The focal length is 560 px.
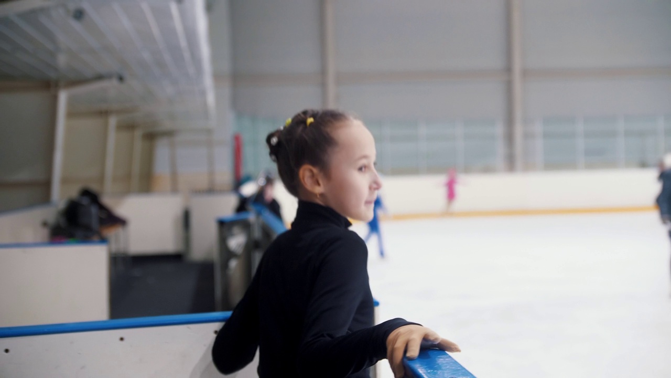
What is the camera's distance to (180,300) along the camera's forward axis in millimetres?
6086

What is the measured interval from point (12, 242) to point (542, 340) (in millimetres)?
4366

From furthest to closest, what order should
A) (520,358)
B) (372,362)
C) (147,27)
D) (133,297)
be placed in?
(133,297), (147,27), (520,358), (372,362)

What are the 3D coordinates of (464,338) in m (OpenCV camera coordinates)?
(0.59, 0.69, 2.55)

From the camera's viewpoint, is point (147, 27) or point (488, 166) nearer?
point (147, 27)

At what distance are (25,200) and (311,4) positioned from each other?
12.5 metres

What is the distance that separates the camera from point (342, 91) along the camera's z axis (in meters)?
17.2

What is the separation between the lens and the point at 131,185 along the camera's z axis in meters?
11.7

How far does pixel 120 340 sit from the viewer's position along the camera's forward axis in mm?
1537

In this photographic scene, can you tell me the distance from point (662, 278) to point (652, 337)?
2.41 m

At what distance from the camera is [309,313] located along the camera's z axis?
35.4 inches

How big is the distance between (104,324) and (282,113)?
15980mm

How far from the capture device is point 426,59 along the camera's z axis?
17344 mm

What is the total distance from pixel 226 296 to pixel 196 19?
8.00ft

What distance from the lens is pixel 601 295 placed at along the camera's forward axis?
434 centimetres

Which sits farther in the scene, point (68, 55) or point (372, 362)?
point (68, 55)

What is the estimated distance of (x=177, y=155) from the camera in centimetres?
1711

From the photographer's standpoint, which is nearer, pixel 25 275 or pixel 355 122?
pixel 355 122

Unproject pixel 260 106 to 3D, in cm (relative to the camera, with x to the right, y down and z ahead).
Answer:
(-234, -257, 1741)

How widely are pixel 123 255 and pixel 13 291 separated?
21.5 ft

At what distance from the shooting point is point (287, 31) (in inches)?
682

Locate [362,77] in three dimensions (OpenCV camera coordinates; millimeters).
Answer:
(838, -3457, 17234)

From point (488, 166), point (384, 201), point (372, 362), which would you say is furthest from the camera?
point (488, 166)
